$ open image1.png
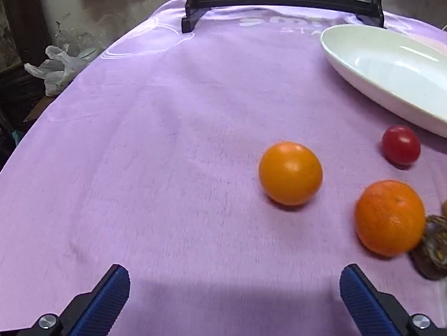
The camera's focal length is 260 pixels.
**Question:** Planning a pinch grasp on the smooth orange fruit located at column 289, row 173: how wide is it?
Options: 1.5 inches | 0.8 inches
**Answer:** 1.5 inches

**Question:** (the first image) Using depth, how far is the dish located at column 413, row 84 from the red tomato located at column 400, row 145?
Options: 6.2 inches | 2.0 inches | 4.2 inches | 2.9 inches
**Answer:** 6.2 inches

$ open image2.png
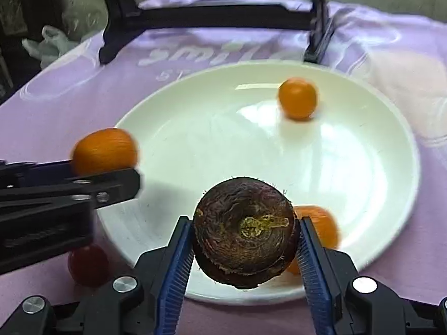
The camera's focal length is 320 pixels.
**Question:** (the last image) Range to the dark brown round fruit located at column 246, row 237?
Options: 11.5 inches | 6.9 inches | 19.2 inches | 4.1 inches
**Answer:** 4.1 inches

